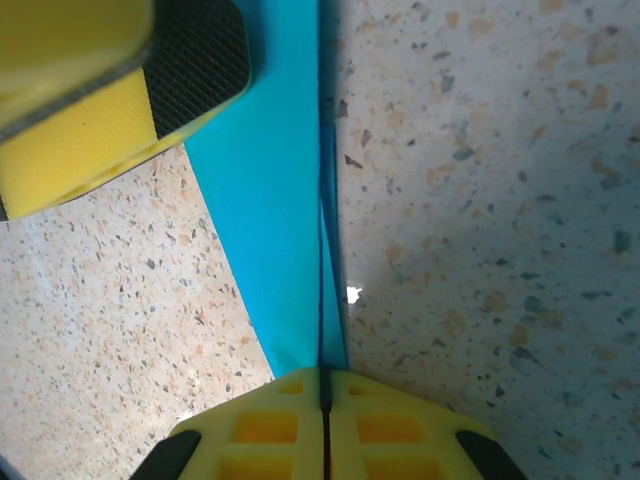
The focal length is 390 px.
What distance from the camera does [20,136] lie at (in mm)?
77

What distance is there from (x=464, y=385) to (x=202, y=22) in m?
0.083

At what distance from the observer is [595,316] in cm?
6.1

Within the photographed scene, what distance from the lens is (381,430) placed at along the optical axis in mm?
70

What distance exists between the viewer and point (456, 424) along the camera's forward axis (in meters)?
0.064

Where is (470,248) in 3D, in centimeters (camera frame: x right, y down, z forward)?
(2.6, 0.1, 6.9)

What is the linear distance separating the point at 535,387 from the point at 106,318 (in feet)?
0.468

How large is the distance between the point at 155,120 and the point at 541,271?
0.244 feet

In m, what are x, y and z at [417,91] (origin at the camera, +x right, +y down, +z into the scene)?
(0.016, -0.026, 0.067)

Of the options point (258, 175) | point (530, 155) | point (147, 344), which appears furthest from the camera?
point (147, 344)

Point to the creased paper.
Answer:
(290,200)

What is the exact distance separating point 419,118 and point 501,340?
4.2 cm

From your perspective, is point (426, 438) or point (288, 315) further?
point (288, 315)

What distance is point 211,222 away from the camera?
10.2 cm

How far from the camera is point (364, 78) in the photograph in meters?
0.071

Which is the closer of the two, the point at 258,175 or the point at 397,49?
the point at 397,49

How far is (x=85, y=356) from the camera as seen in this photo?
166 millimetres

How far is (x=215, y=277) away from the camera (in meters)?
0.107
